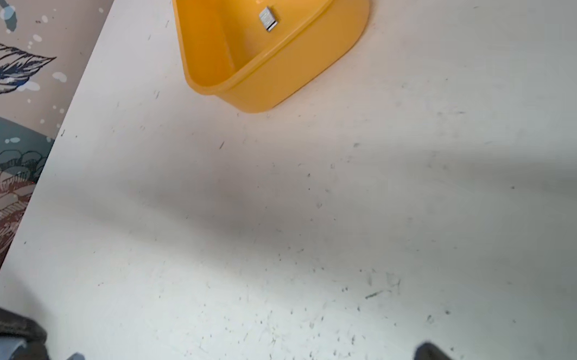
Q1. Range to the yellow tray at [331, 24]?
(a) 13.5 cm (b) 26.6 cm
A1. b

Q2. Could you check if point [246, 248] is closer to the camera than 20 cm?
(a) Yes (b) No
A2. b

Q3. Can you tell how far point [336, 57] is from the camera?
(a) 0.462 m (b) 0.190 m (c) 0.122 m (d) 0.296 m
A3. d

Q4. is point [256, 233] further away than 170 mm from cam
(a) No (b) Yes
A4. b

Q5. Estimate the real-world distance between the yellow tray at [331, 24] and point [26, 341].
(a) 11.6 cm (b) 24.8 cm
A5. b

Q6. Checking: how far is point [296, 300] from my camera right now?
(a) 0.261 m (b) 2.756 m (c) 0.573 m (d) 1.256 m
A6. a

